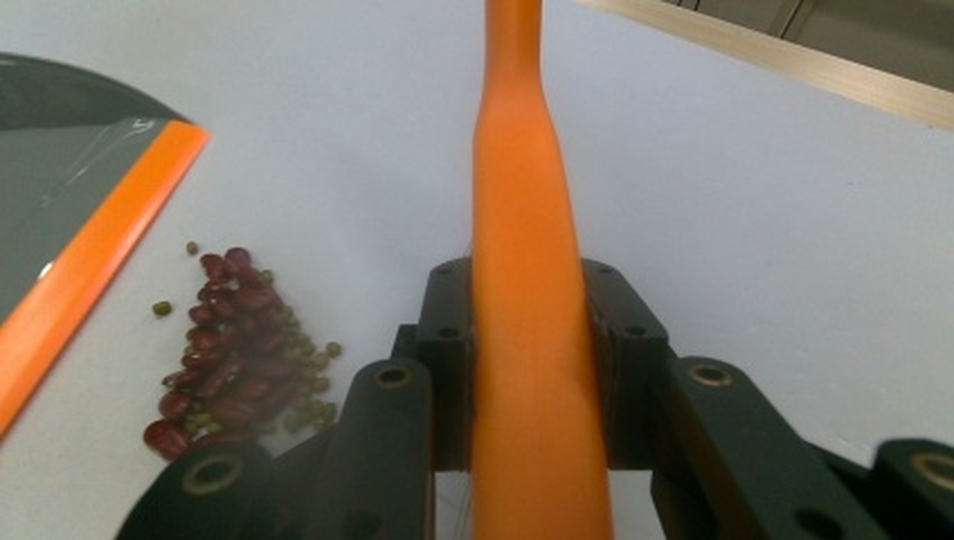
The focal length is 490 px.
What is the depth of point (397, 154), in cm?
22.9
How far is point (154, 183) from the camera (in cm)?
20.7
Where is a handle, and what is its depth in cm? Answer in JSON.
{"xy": [523, 226], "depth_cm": 10.2}
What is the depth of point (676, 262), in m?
0.20
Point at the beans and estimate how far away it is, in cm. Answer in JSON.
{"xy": [232, 343], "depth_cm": 15.2}
